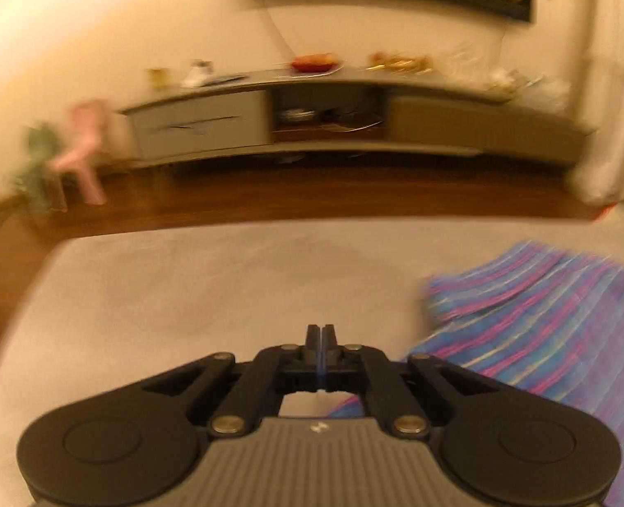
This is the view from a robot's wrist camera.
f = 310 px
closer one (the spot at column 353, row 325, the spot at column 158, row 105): spot at column 353, row 325
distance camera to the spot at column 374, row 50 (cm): 121
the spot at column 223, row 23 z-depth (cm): 112
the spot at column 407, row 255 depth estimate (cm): 27
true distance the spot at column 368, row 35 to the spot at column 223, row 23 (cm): 71
